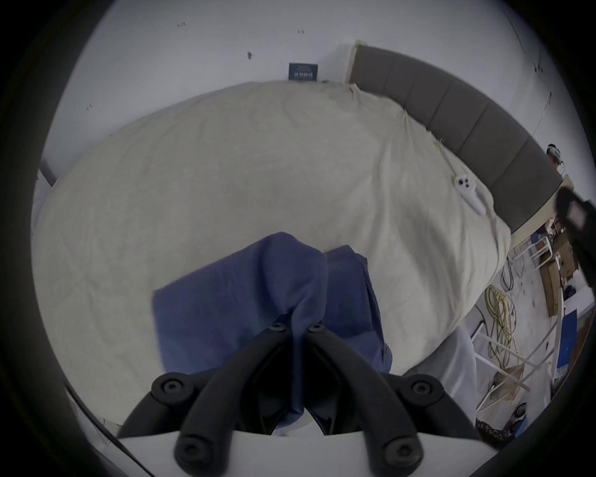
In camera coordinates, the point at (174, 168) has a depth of 28.5 cm.
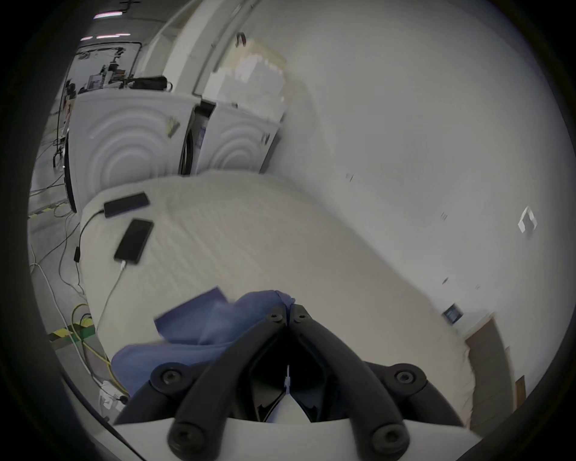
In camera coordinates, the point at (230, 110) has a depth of 69.5 cm.
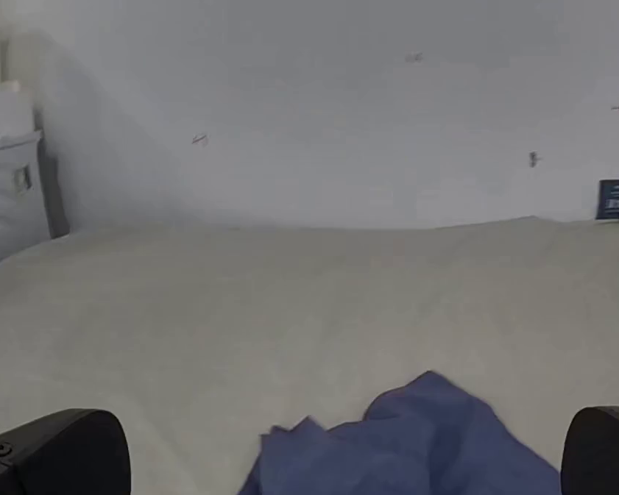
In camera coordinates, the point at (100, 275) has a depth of 87.5 cm.
